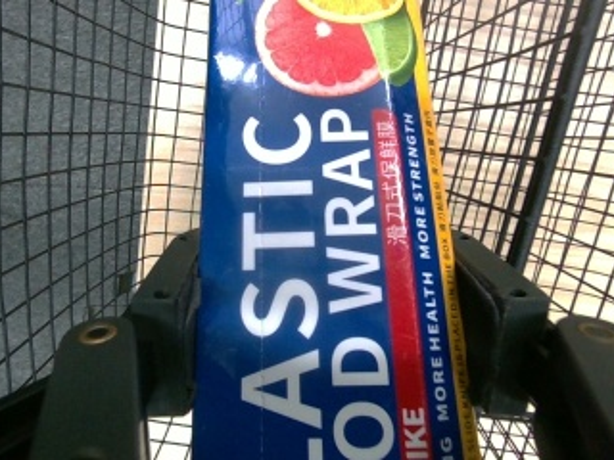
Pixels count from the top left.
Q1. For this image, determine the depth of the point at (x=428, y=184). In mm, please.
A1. It's 81mm away.

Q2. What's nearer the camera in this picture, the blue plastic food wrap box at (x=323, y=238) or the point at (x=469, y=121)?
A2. The blue plastic food wrap box at (x=323, y=238), by the look of it.

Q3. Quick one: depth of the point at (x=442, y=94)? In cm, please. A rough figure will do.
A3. Roughly 25cm from the viewpoint.

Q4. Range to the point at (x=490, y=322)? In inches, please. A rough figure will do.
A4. It's 3in away.

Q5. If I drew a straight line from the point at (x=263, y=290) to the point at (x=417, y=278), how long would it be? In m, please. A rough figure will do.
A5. About 0.03m apart.

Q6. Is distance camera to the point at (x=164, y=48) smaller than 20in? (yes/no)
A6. Yes.

